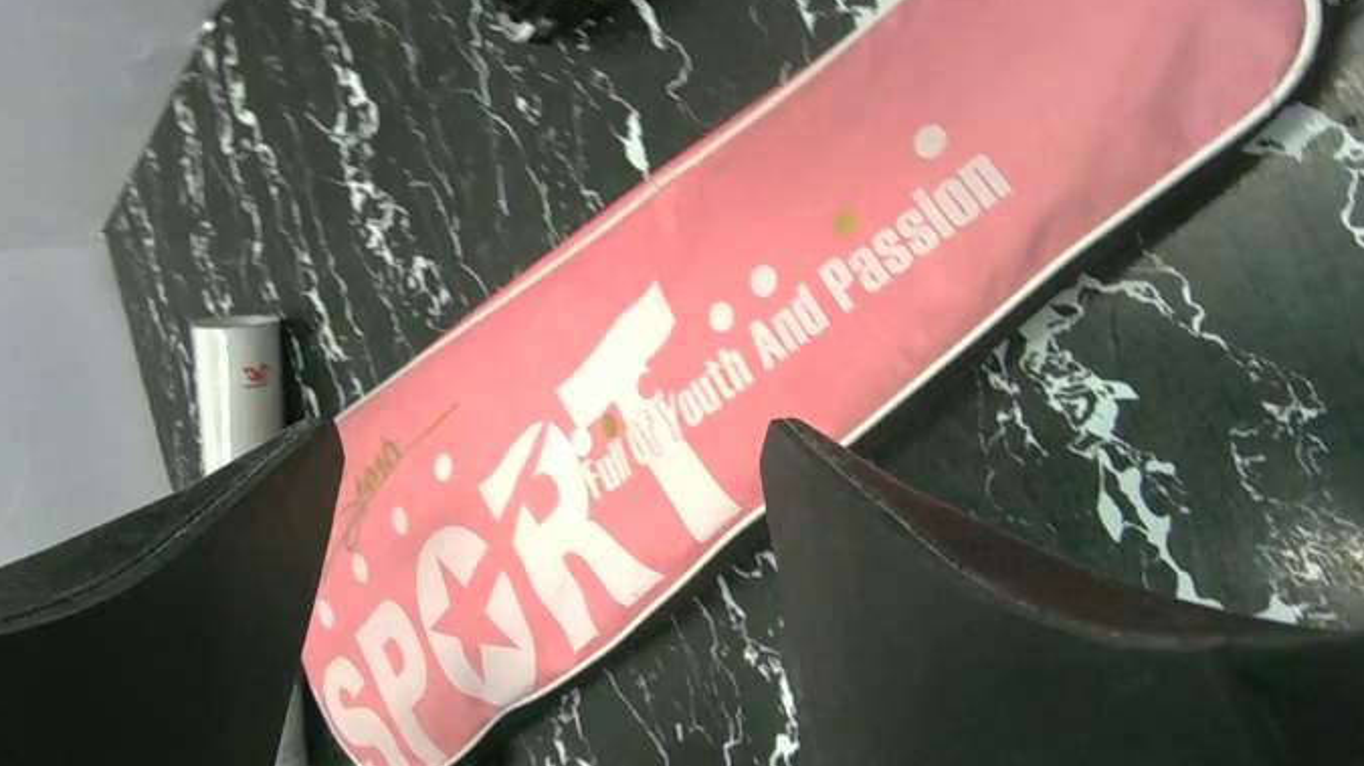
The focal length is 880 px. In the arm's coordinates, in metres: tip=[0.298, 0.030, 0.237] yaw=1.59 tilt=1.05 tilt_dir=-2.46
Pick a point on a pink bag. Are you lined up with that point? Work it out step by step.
Pink bag: pixel (768, 294)
Spot straight below the gripper: (1025, 335)
Offset right in the picture ≈ -0.077 m
Offset up in the picture ≈ 0.011 m
Picture right, in the arm's axes = (cos(yaw), sin(yaw)) = (cos(1.59), sin(1.59)) = (-0.019, 1.000)
Picture up, in the arm's axes = (-sin(yaw), cos(yaw)) = (-1.000, -0.019)
Move = offset right × picture right + offset up × picture up = -0.077 × (-0.019, 1.000) + 0.011 × (-1.000, -0.019) = (-0.010, -0.077) m
Goal = tip + move = (0.298, 0.030) + (-0.010, -0.077) = (0.288, -0.047) m
Length of the move = √((-0.010)² + (-0.077)²) = 0.078 m
Lined up (within 0.02 m)? 0.078 ≥ 0.02, so no
